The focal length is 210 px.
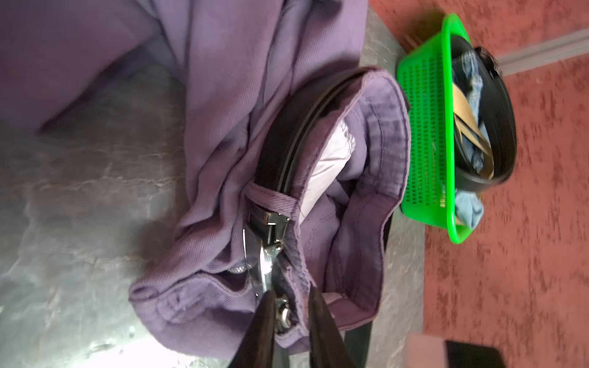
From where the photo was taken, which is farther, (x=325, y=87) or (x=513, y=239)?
(x=513, y=239)

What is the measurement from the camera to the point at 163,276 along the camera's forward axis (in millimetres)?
122

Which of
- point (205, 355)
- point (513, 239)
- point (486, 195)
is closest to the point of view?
point (205, 355)

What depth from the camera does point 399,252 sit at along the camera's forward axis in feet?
1.418

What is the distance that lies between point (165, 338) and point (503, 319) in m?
0.662

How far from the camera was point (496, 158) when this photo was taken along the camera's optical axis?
39.7cm

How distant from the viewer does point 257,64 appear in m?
0.120

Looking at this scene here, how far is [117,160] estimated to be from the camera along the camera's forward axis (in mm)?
134

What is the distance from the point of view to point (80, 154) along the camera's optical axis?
123 mm

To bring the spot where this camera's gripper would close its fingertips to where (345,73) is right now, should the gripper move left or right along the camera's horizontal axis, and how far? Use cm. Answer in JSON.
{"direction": "right", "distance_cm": 3.7}

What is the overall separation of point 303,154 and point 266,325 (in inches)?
3.33

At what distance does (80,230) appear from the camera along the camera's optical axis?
4.84 inches

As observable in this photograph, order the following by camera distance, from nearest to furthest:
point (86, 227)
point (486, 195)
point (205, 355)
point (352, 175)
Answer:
point (86, 227), point (205, 355), point (352, 175), point (486, 195)

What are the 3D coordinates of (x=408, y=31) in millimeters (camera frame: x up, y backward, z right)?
(295, -430, 242)

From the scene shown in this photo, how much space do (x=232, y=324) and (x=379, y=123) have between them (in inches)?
8.76

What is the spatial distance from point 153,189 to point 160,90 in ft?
0.224

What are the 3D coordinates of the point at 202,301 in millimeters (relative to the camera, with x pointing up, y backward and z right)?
(-82, -150, -65)

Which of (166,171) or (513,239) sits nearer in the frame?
(166,171)

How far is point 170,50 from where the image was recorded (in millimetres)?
149

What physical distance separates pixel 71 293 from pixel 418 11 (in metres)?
0.585

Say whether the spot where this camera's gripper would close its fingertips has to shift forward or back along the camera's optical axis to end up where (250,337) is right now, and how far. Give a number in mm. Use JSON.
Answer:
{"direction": "back", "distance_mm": 29}

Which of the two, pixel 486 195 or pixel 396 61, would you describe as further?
pixel 486 195

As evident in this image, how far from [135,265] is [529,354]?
2.342 ft

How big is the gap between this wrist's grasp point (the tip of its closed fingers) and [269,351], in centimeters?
2.8

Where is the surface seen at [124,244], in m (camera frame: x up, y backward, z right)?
(-0.039, -0.136, -0.111)

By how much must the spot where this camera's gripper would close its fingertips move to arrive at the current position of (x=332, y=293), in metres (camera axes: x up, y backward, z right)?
(-0.081, -0.165, 0.050)

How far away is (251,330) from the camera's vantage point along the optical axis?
6.9 cm
